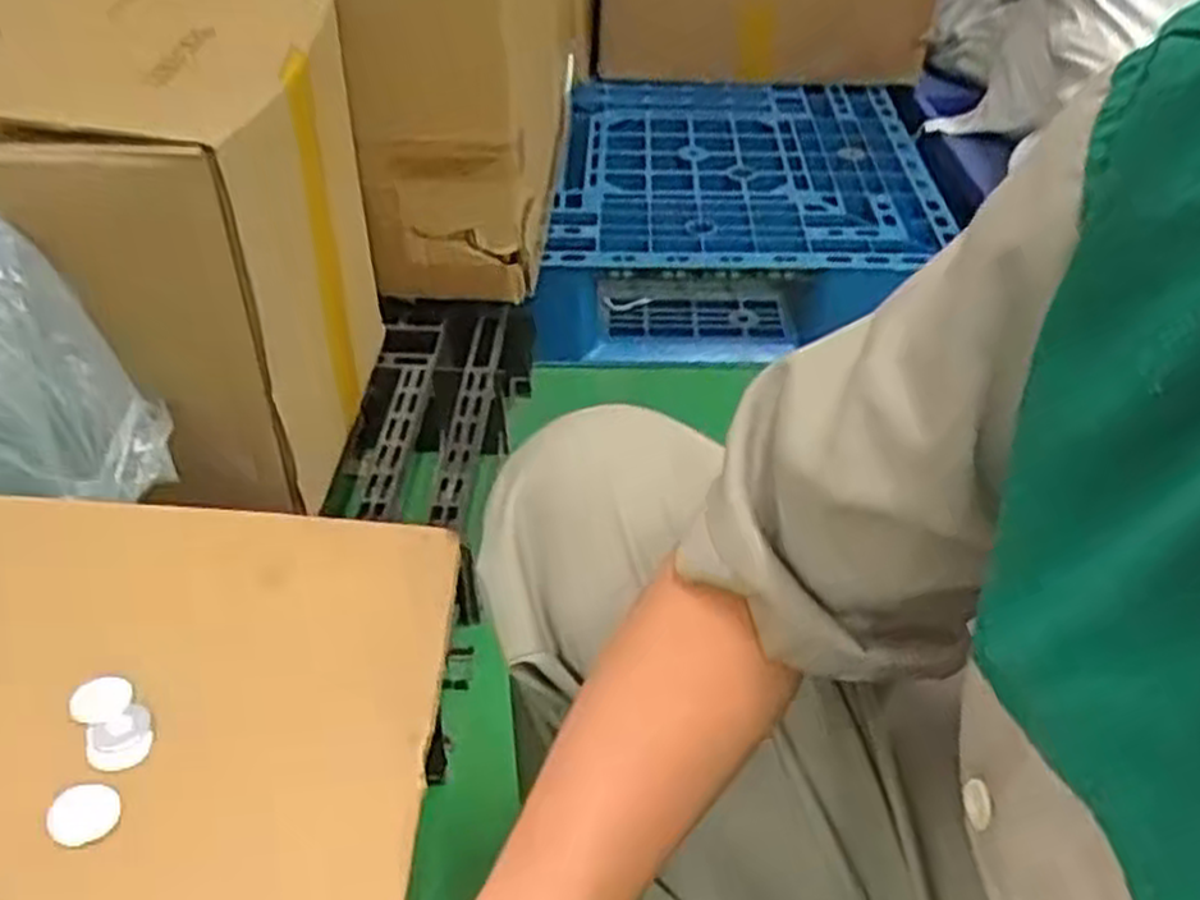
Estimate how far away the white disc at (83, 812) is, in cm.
41.8
